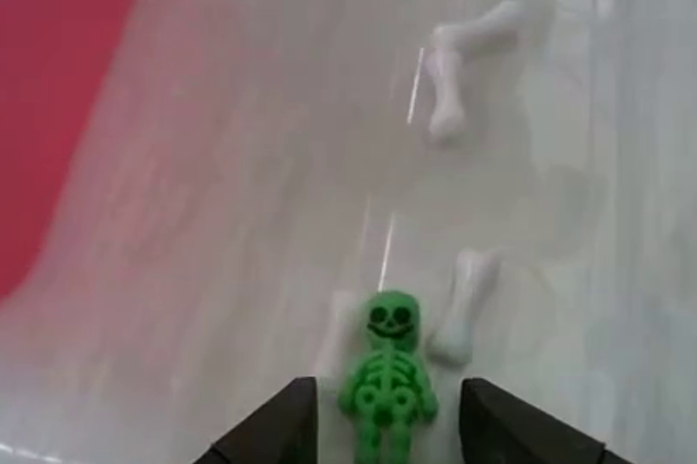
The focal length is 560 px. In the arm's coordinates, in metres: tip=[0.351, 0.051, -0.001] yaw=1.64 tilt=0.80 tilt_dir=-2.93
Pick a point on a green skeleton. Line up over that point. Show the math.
Green skeleton: at (387, 379)
Spot straight below the gripper: (391, 403)
Error right in the picture ≈ 0.000 m
Error up in the picture ≈ 0.002 m
Picture right, in the arm's axes = (cos(yaw), sin(yaw)) = (cos(1.64), sin(1.64)) = (-0.069, 0.998)
Picture up, in the arm's axes = (-sin(yaw), cos(yaw)) = (-0.998, -0.069)
Move = error right · picture right + error up · picture up = 0.000 · (-0.069, 0.998) + 0.002 · (-0.998, -0.069) = (-0.002, 0.000) m
Target = tip + move = (0.351, 0.051) + (-0.002, 0.000) = (0.349, 0.051) m
Length of the move = √((-0.002)² + 0.000²) = 0.002 m
Lined up before moving (within 0.02 m)? 0.002 < 0.02, so yes
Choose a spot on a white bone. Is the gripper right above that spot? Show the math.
White bone: at (468, 305)
Spot straight below the gripper: (391, 403)
Error right in the picture ≈ 0.016 m
Error up in the picture ≈ 0.020 m
Picture right, in the arm's axes = (cos(yaw), sin(yaw)) = (cos(1.64), sin(1.64)) = (-0.069, 0.998)
Picture up, in the arm's axes = (-sin(yaw), cos(yaw)) = (-0.998, -0.069)
Move = error right · picture right + error up · picture up = 0.016 · (-0.069, 0.998) + 0.020 · (-0.998, -0.069) = (-0.021, 0.015) m
Target = tip + move = (0.351, 0.051) + (-0.021, 0.015) = (0.330, 0.066) m
Length of the move = √((-0.021)² + 0.015²) = 0.026 m
Lined up (within 0.02 m)? 0.026 ≥ 0.02, so no
